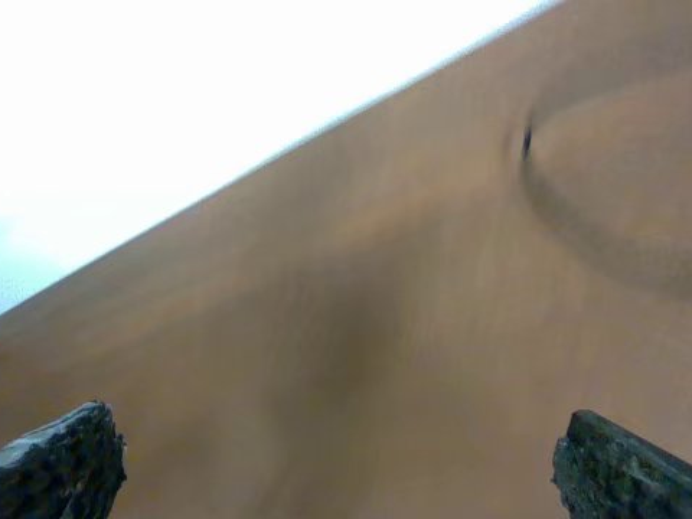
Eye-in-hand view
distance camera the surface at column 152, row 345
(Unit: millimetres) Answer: 526
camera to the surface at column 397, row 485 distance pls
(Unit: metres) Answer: 0.322
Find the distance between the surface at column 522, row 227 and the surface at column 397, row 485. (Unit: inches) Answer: 7.9
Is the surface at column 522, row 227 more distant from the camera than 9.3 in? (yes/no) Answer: yes
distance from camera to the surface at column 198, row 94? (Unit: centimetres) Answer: 43.4
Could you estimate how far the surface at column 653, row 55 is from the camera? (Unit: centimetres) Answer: 31.5
